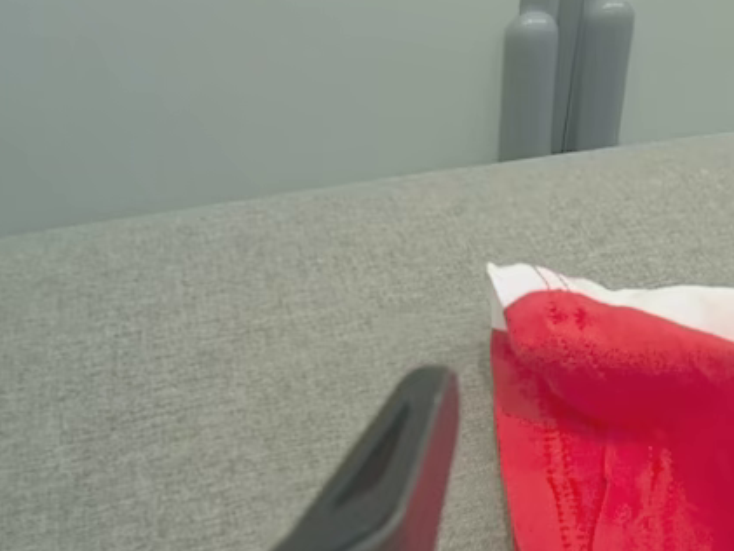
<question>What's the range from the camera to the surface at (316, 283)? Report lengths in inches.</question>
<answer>Close to 9.6 inches.</answer>
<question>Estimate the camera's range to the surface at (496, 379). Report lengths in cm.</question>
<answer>Close to 21.3 centimeters.</answer>
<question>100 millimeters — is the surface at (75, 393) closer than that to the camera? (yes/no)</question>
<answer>No</answer>
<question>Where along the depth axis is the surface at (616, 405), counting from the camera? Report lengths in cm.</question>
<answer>Its depth is about 19.1 centimeters.</answer>
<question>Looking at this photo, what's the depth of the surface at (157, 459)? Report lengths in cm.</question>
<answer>I'd estimate 20.8 centimeters.</answer>
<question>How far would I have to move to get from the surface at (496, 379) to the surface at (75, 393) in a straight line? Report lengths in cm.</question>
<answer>It comes to 9.9 centimeters.</answer>
